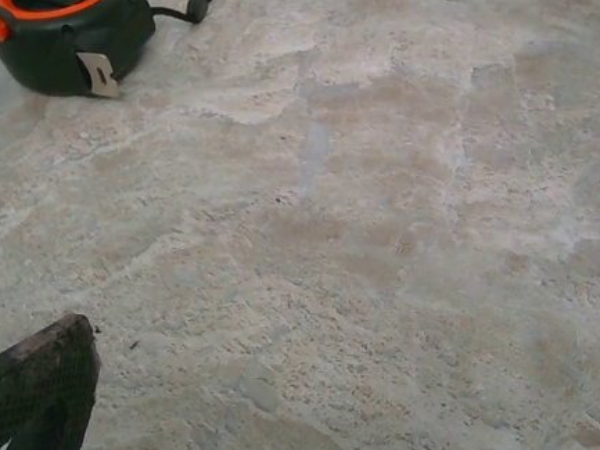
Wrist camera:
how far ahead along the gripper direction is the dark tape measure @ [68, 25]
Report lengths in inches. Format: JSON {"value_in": 4.9}
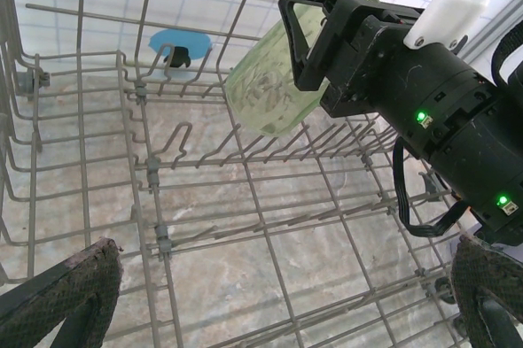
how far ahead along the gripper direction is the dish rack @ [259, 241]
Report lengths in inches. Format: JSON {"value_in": 9.3}
